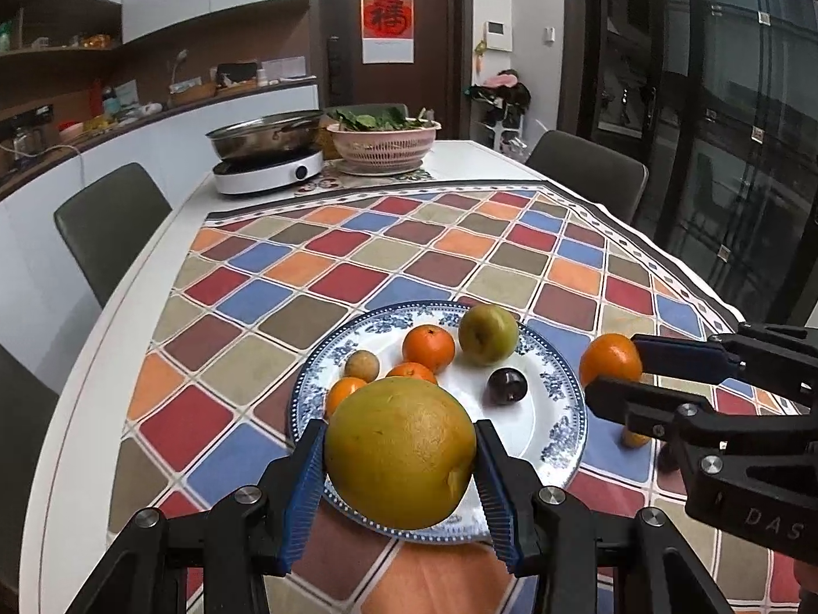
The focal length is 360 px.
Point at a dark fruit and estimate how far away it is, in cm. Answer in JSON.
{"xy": [508, 386], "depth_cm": 24.5}
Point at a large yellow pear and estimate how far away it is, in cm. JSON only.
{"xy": [401, 444], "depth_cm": 8.8}
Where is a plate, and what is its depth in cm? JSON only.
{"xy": [543, 428], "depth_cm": 23.5}
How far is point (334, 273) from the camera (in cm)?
40.4
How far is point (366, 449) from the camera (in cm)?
8.9
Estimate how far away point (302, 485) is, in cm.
8.2
